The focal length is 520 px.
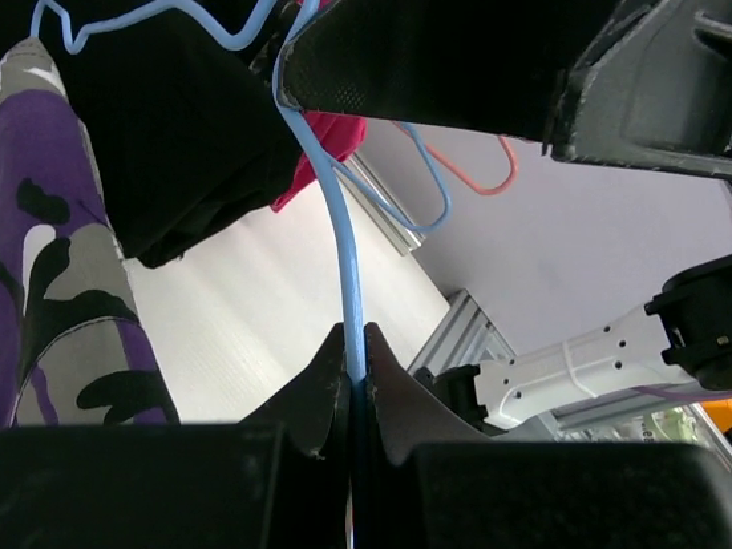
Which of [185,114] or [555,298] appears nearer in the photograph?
[185,114]

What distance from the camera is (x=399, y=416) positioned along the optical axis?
0.082 metres

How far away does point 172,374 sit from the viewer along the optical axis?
0.499 metres

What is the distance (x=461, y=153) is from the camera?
79.8cm

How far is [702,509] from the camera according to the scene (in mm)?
31

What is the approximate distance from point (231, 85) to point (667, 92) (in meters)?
0.249

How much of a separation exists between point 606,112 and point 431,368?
705 millimetres

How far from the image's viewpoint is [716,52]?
94mm

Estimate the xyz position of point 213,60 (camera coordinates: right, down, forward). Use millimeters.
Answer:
(-84, -118, 281)

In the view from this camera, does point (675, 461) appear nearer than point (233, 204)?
Yes

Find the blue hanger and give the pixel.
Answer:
[344, 235]

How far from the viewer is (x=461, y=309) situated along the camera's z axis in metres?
0.878

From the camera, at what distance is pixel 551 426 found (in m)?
0.864

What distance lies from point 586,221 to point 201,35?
0.641 metres

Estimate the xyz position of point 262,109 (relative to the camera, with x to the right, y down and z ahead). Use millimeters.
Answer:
(-59, -94, 294)

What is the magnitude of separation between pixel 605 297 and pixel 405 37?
77.2 centimetres

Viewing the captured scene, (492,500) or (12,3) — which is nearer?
(492,500)

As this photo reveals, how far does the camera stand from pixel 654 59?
78mm
